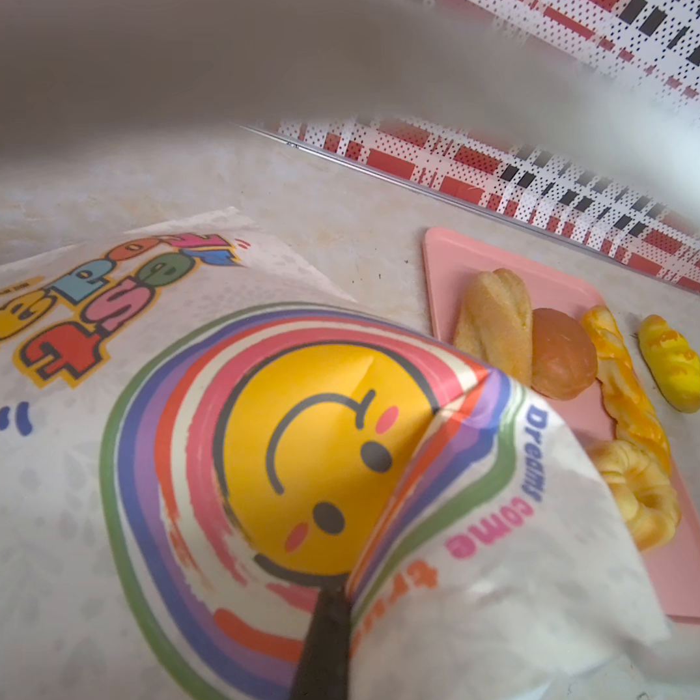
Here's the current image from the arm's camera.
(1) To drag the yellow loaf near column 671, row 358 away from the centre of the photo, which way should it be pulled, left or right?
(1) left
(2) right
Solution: 2
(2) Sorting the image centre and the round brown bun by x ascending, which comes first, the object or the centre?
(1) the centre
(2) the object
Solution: 1
